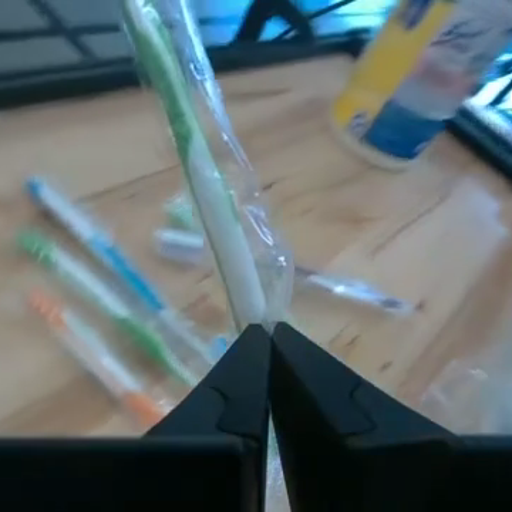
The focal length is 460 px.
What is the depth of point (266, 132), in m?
0.444
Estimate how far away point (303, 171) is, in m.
0.426
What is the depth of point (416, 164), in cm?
51.9
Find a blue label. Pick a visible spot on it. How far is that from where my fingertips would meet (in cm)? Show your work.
Where the fingertips would meet: pixel (271, 341), depth ≈ 11.0 cm
Blue label: pixel (401, 132), depth ≈ 44.6 cm
Forward = object depth - fingertip depth = 44.6 - 11.0 = 33.6 cm
Right of the fingertips ≈ 15.8 cm
Down from the fingertips ≈ -14.3 cm
Distance = √(forward² + right² + down²) = √(33.6² + 15.8² + (-14.3)²) = 39.8 cm
